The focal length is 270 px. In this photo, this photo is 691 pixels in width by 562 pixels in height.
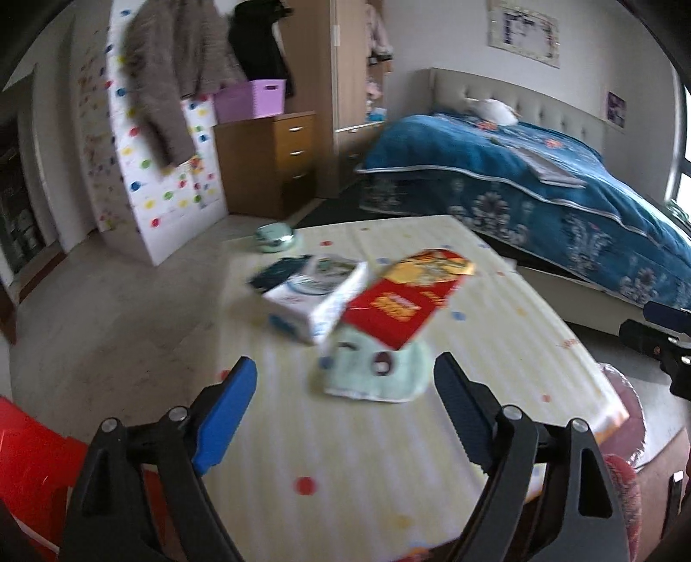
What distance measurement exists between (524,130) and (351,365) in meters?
2.258

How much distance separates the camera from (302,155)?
1362 mm

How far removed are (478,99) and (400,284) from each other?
7.676ft

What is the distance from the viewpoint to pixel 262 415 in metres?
0.200

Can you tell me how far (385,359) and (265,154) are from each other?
51.19 inches

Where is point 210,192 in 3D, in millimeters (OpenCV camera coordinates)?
(-779, -578, 1330)

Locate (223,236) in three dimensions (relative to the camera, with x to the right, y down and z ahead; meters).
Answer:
(-0.660, -0.302, 1.323)

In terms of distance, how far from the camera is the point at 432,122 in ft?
1.662

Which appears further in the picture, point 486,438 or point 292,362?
point 292,362

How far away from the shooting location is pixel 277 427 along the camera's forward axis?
0.191 m

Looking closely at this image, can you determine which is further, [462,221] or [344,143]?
[344,143]

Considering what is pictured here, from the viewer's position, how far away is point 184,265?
1129mm

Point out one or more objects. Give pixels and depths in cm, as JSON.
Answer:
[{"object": "table", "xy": [367, 453], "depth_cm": 17.5}, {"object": "white box", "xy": [317, 298], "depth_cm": 25.6}, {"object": "red packet", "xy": [406, 298], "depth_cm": 29.7}, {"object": "pale green wrapper", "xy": [380, 381], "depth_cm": 21.9}]

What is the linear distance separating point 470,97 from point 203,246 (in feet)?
7.664

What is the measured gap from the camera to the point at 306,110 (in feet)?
4.273

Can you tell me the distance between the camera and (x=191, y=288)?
3.285 feet

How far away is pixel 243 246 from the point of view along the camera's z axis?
1.357 feet

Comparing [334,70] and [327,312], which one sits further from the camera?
[334,70]
